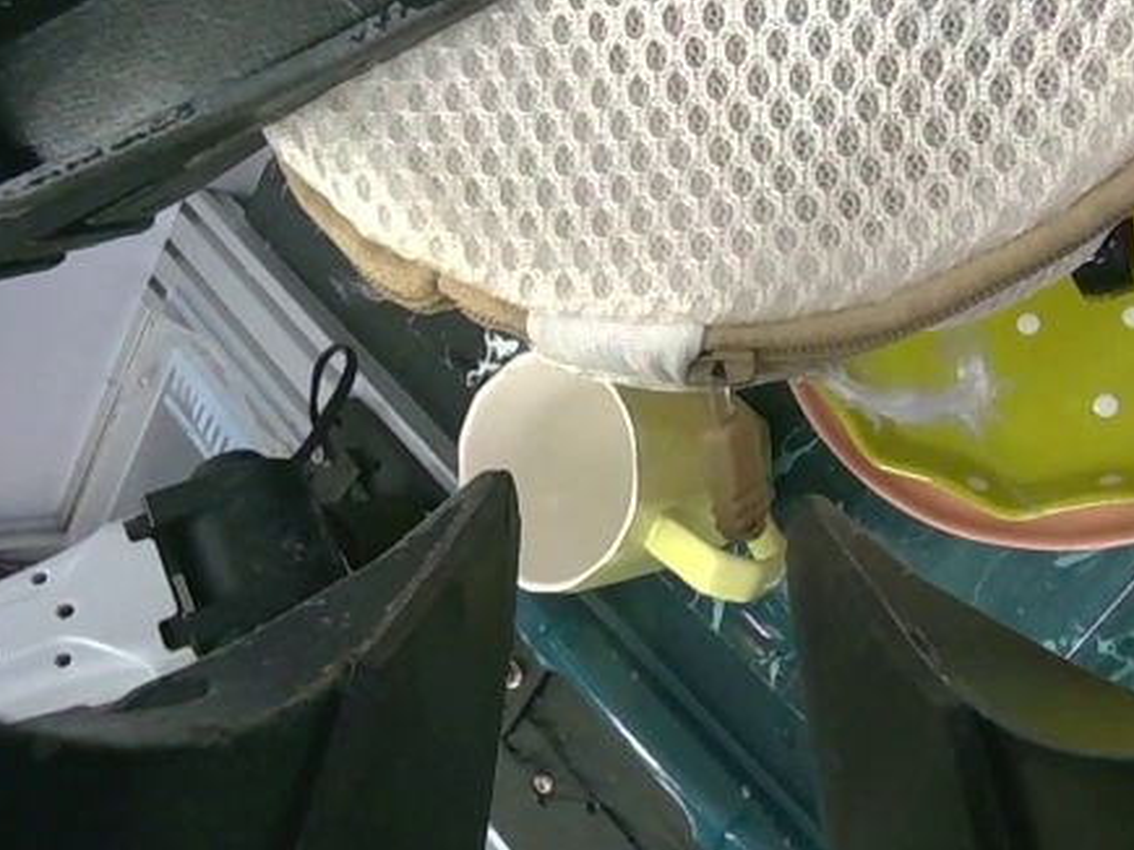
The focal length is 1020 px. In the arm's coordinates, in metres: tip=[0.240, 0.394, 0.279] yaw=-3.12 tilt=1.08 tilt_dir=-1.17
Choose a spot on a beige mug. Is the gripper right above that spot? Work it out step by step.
Beige mug: at (608, 465)
Going straight down, the gripper lands at: (1041, 494)
Offset right in the image ≈ -0.121 m
Offset up in the image ≈ 0.010 m
Image right, in the arm's axes = (cos(yaw), sin(yaw)) = (cos(-3.12), sin(-3.12)) = (-1.000, -0.022)
Image up, in the arm's axes = (-sin(yaw), cos(yaw)) = (0.022, -1.000)
Move = offset right × image right + offset up × image up = -0.121 × (-1.000, -0.022) + 0.010 × (0.022, -1.000) = (0.121, -0.007) m
Target = tip + move = (0.240, 0.394) + (0.121, -0.007) = (0.361, 0.387) m
Distance to move = √(0.121² + (-0.007)²) = 0.121 m
Lined up (within 0.02 m)? 0.121 ≥ 0.02, so no
